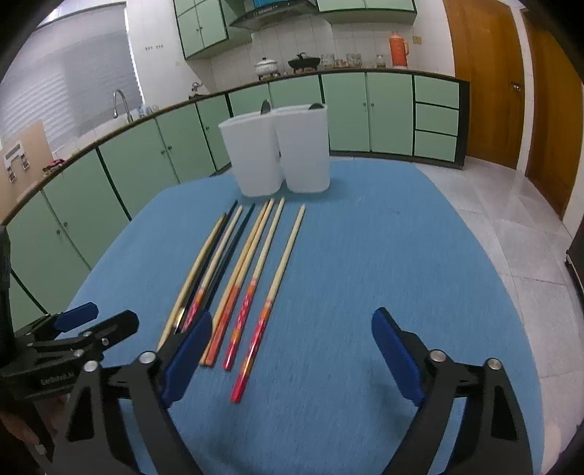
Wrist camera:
How far away does the point at (277,376) sit from the point where this was shot?
a. 0.07m
b. 0.14m

b. 0.14m

Compute the depth of the point at (275,212) in camera coordinates.
a. 0.16m
b. 0.09m
c. 0.05m
d. 0.30m

d. 0.30m

Which is at less depth: the point at (409,366) or the point at (236,74)?
a. the point at (236,74)
b. the point at (409,366)

b. the point at (409,366)

need distance the point at (200,72) to the point at (409,366)
a. 3.03m
b. 1.86m

a. 3.03m

